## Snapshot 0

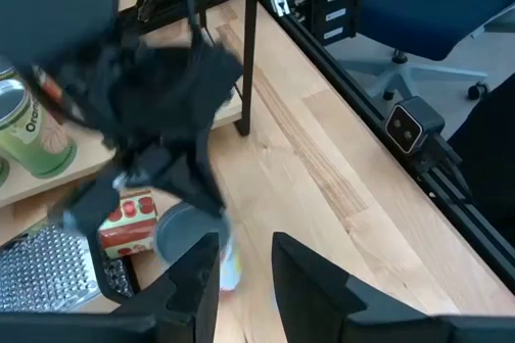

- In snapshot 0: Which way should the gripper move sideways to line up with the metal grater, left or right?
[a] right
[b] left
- [b]
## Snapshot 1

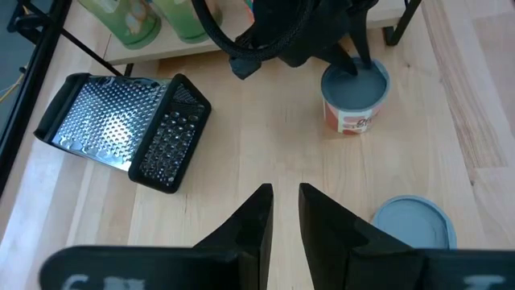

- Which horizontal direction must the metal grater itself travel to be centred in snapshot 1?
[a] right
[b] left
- [a]
